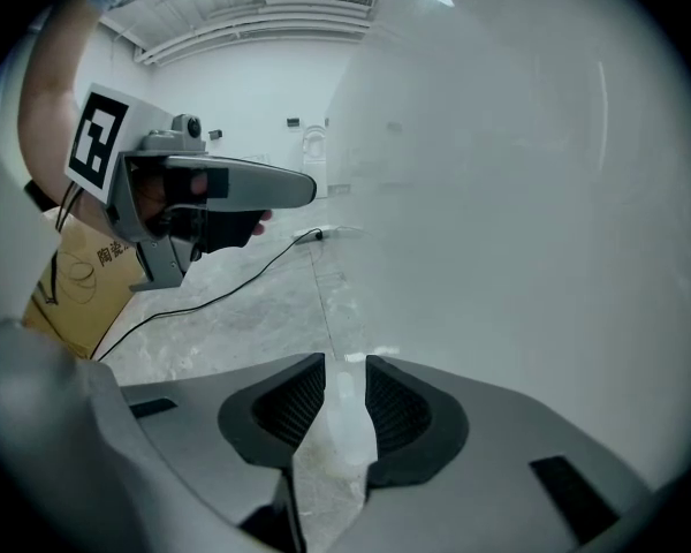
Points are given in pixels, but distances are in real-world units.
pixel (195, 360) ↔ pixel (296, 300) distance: 32.2 cm
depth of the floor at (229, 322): 43.7 cm
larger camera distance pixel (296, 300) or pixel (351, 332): pixel (296, 300)
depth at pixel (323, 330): 43.9 cm
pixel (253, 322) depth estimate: 44.4 cm
